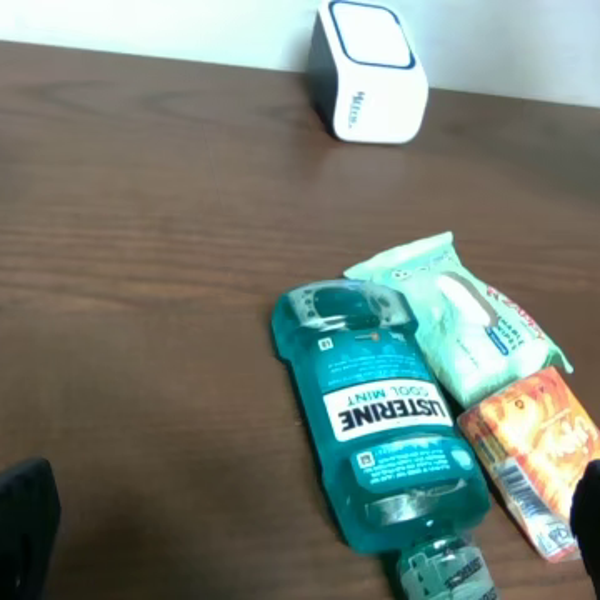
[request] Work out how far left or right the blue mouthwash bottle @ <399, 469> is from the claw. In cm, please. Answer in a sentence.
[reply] The off-center distance of the blue mouthwash bottle @ <399, 469> from the gripper centerline is 3.5 centimetres to the right.
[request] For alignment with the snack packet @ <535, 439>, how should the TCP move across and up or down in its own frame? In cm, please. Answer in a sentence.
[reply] The in-plane displacement from the gripper axis to the snack packet @ <535, 439> amounts to 9.9 centimetres to the right and 8.7 centimetres down.
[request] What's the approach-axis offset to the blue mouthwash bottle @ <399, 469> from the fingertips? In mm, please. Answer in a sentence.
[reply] The gripper's remaining advance to be level with the blue mouthwash bottle @ <399, 469> is 92 millimetres.
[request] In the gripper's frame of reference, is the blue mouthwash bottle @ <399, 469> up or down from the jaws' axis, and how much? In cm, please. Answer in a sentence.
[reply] The up/down move of the end effector in its own frame that lines it up with the blue mouthwash bottle @ <399, 469> is 8.1 centimetres down.
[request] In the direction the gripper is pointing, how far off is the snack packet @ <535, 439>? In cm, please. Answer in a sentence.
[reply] Along where the gripper points, the separation between its tips and the snack packet @ <535, 439> is 11.6 centimetres.
